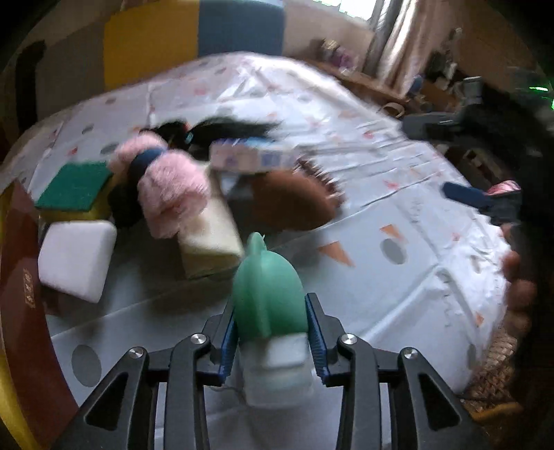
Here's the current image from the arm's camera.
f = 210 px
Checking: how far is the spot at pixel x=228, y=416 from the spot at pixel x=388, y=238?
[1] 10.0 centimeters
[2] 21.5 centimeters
2
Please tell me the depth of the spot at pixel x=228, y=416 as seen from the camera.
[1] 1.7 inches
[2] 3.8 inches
2
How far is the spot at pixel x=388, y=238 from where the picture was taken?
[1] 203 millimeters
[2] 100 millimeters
1
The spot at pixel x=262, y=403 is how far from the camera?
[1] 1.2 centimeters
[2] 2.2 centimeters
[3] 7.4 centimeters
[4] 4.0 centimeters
3
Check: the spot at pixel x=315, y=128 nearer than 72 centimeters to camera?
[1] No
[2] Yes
2
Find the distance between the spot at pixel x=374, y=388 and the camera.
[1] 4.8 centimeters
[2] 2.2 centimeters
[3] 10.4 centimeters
1
